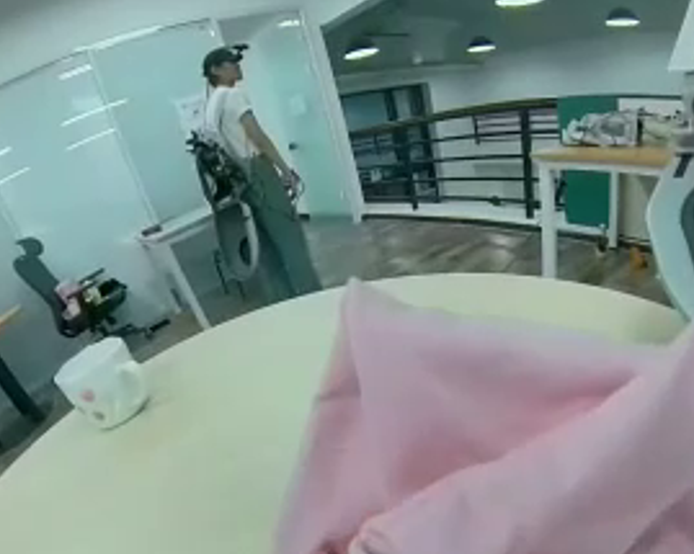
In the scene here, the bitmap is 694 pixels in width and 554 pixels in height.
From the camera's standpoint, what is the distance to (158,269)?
344.1 centimetres

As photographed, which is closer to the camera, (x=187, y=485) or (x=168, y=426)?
(x=187, y=485)

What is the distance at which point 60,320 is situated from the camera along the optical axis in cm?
264.6

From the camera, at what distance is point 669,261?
0.535 ft

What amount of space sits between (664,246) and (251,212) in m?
2.322

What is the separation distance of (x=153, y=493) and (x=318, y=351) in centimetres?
24.5

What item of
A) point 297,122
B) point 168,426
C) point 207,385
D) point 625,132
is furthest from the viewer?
point 297,122

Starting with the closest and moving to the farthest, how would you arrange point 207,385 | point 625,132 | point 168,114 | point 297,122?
1. point 207,385
2. point 625,132
3. point 168,114
4. point 297,122

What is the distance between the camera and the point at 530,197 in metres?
3.049

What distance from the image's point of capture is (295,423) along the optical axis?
34.2 cm

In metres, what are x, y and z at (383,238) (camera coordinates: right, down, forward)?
(0.328, -0.361, 3.693)

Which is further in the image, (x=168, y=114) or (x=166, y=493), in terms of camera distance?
(x=168, y=114)

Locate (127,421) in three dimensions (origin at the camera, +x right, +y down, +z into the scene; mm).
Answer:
(-284, 167, 436)

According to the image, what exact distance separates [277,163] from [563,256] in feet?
6.012

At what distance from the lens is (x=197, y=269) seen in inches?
140.67

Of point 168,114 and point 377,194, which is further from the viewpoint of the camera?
point 377,194

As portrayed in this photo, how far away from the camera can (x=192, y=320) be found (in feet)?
10.197

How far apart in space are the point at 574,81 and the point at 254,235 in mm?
3693

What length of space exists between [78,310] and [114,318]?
1.883 feet

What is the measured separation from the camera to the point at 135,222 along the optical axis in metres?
3.312

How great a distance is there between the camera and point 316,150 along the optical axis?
14.956 feet

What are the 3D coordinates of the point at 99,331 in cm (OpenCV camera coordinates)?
(-209.5, 34.0, 302.0)

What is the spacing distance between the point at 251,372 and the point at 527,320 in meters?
0.332
